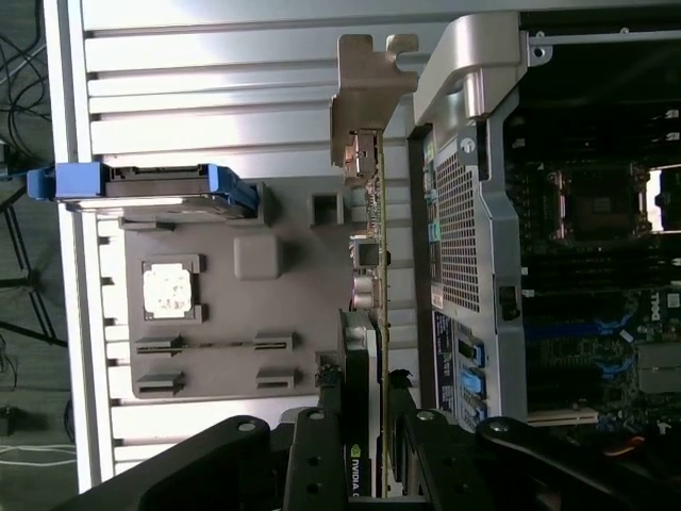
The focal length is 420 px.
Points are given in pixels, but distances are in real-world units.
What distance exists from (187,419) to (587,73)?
0.454 meters

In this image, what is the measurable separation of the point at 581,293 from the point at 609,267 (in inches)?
1.42

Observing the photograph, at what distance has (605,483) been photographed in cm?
7.9

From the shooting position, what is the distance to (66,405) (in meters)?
1.236

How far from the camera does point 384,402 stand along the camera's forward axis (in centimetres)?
13.5

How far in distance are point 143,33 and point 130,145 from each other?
0.109m

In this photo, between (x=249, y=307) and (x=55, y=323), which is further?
(x=55, y=323)

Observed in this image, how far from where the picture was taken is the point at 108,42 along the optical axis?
403 mm

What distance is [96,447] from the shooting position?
0.409 meters

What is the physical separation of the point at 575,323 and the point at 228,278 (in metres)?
0.330

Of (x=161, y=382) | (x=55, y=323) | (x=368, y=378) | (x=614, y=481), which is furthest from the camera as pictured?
(x=55, y=323)

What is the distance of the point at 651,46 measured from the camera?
25.8cm

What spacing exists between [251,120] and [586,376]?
0.403 m

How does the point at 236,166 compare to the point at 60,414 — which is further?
the point at 60,414

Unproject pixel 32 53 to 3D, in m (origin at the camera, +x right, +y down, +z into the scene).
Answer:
(-0.917, -0.618, 1.238)

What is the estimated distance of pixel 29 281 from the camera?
1.189 metres

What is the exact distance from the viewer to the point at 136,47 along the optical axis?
1.320 ft

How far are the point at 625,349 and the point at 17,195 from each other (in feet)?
4.841

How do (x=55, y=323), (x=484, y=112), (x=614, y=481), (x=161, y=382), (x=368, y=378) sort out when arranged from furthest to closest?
(x=55, y=323), (x=161, y=382), (x=484, y=112), (x=368, y=378), (x=614, y=481)

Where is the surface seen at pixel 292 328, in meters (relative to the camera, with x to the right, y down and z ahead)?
(-0.045, 0.065, 0.403)

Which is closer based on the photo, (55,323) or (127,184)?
(127,184)

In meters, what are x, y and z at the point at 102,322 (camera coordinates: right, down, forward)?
(-0.230, 0.060, 0.405)

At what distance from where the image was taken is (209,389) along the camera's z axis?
40.0 cm
